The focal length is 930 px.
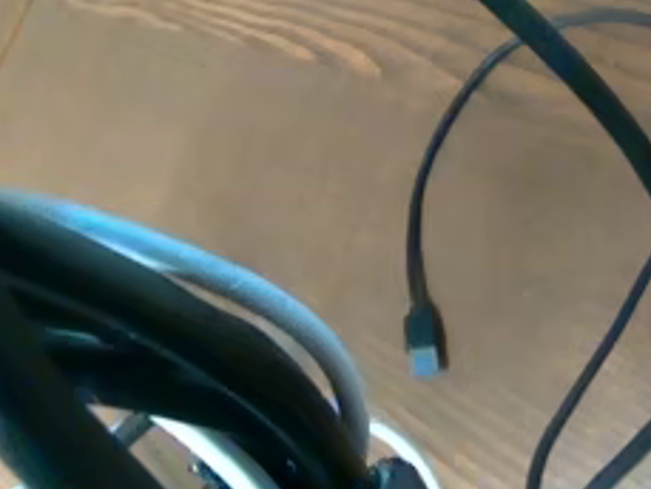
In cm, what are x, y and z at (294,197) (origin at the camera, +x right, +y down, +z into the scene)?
(-1.9, -2.8, 53.8)

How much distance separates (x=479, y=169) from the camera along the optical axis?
453mm

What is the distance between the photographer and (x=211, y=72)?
2.095 feet

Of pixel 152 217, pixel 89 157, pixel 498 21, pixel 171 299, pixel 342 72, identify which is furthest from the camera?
pixel 89 157

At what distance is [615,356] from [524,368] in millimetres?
41

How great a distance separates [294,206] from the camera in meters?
0.536

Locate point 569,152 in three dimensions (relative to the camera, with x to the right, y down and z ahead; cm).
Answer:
(11.0, -4.2, 42.2)

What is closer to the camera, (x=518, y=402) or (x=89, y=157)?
(x=518, y=402)

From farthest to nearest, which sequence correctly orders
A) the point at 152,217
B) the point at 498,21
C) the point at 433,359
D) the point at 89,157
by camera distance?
the point at 89,157 > the point at 152,217 > the point at 498,21 > the point at 433,359

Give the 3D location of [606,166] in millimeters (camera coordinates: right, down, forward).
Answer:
(122, -34, 406)

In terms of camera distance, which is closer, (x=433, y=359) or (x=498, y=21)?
(x=433, y=359)

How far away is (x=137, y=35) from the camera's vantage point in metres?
0.731

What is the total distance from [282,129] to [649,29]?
0.231 m

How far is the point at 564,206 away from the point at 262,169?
0.212 metres

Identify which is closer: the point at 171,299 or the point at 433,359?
the point at 171,299

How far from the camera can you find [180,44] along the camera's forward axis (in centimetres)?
68.1

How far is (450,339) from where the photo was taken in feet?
1.422

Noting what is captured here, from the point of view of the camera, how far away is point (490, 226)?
1.439 feet

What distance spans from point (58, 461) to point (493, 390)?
0.360m

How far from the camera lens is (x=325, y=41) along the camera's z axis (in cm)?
56.7

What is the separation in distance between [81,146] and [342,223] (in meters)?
0.313

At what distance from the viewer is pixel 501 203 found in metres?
0.439

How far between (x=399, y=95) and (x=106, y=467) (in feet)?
1.499
